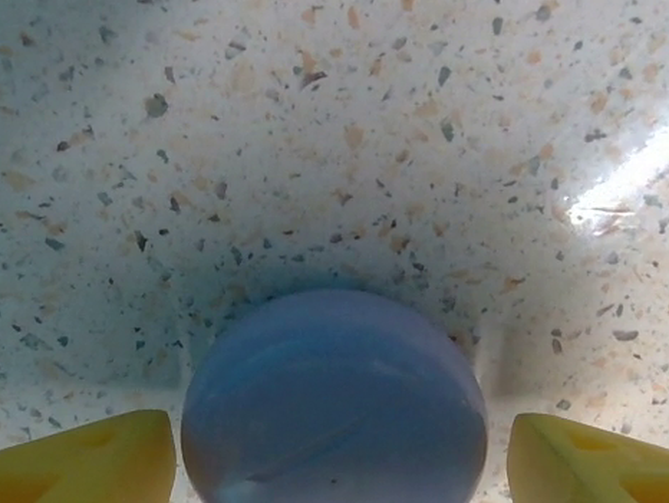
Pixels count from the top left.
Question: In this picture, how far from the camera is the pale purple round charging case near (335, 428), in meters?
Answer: Roughly 0.077 m.

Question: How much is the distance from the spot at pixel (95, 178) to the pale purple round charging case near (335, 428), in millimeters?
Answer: Roughly 55 mm.

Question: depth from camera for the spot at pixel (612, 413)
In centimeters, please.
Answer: Roughly 10.3 cm.

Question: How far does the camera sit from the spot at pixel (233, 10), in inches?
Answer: Roughly 3.1 in.

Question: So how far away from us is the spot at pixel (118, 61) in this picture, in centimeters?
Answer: Roughly 8.3 cm.

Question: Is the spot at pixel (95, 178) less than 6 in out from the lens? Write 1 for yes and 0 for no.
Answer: 1

